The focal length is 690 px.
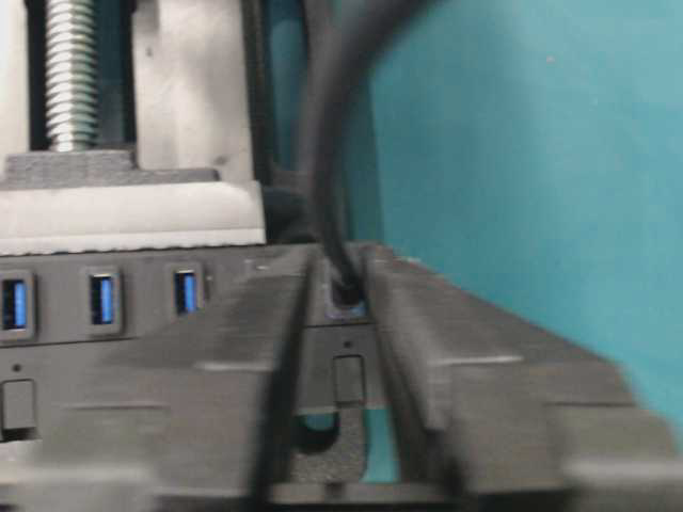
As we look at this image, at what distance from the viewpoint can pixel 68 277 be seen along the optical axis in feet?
0.574

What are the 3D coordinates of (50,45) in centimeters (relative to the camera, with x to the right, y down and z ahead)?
(-8.1, -6.2, 19.6)

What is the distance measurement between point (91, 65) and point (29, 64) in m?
0.025

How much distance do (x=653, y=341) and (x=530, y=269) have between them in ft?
0.175

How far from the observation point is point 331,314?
18.3cm

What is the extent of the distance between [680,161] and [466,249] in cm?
9.3

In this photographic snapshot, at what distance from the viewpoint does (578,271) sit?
25.4cm

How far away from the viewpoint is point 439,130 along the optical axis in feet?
0.834

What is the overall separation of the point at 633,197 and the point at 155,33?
0.180 metres

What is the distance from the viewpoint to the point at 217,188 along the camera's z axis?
0.606 feet

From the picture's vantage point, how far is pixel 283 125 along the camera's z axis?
0.248 m

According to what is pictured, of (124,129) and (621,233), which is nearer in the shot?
(124,129)

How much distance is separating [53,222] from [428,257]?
126 mm

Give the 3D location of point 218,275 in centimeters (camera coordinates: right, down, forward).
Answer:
(-3.1, 0.3, 18.1)

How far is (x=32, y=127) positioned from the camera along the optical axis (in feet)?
0.679

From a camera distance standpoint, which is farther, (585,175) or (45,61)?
(585,175)

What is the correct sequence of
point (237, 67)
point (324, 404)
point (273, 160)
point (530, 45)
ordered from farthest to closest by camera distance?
point (530, 45) > point (273, 160) > point (237, 67) > point (324, 404)

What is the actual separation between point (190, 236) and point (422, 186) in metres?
0.100

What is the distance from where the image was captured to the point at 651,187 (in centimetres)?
26.2

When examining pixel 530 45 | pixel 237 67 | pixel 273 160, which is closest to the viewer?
pixel 237 67

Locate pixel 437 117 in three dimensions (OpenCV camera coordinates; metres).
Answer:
(0.037, -0.054, 0.255)

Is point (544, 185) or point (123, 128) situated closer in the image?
point (123, 128)

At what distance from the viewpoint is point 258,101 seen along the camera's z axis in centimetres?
22.9
